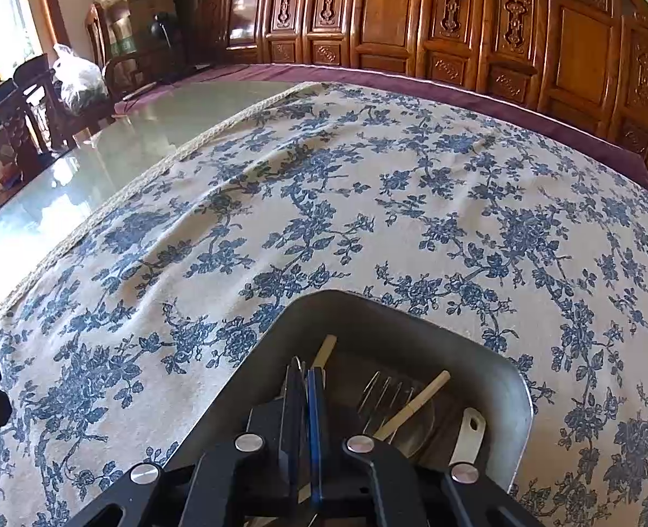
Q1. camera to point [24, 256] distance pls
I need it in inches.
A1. around 11.5in

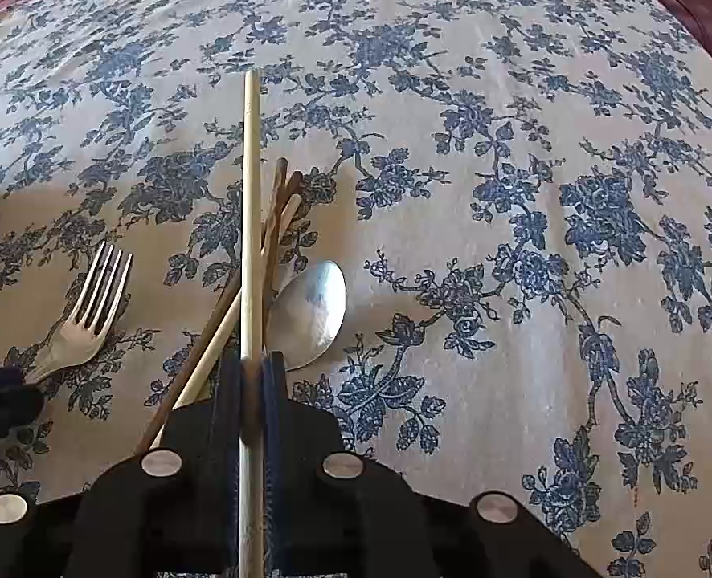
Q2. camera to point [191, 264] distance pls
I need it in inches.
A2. around 8.5in

